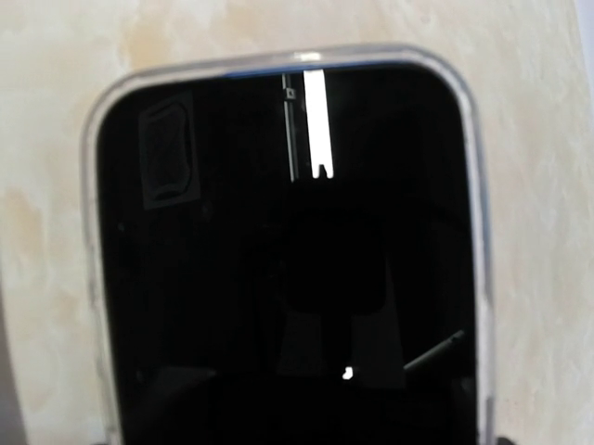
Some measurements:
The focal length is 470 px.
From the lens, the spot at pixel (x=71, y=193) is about 95 millimetres away.
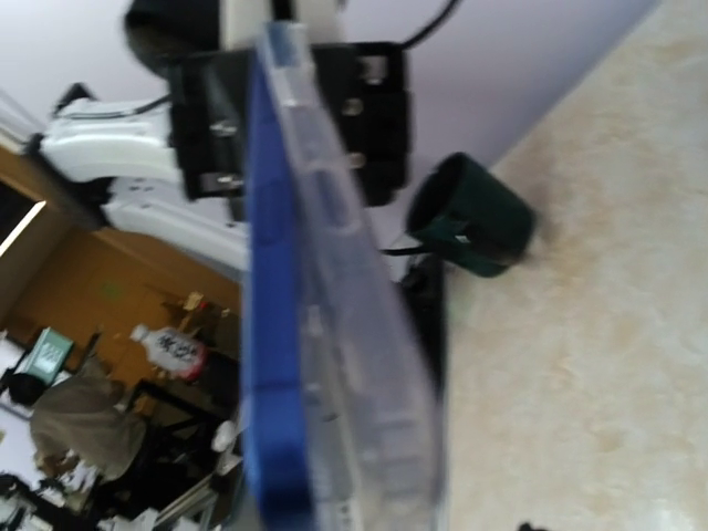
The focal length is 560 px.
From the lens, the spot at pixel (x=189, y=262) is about 1635 millimetres away.
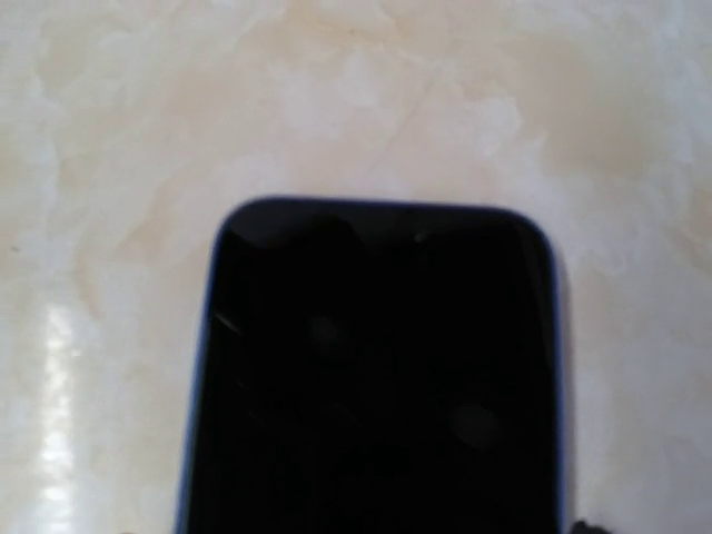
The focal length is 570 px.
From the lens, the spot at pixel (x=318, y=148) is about 135 millimetres away.
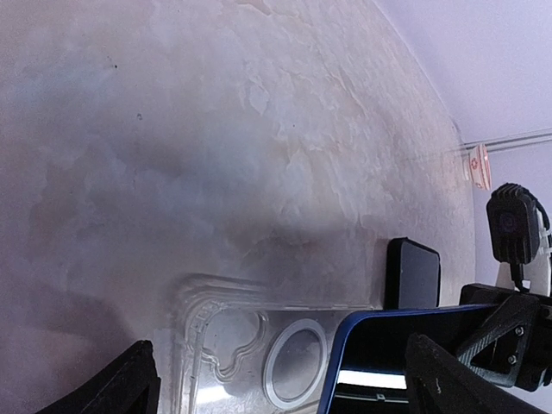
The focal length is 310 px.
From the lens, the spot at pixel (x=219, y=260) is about 132 millimetres away.
